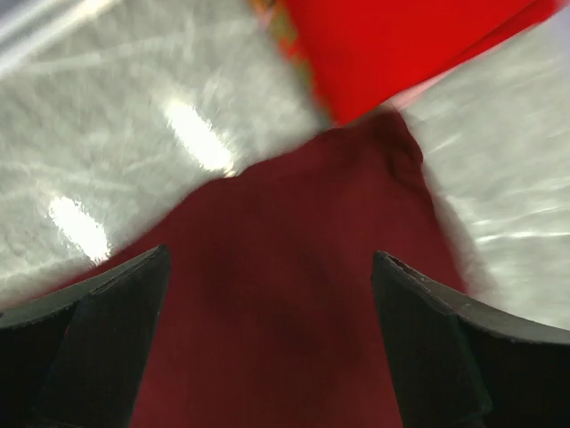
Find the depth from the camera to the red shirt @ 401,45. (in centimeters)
22.2 cm
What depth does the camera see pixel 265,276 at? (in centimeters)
27.5 cm
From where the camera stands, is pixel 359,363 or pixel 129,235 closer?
Pixel 129,235
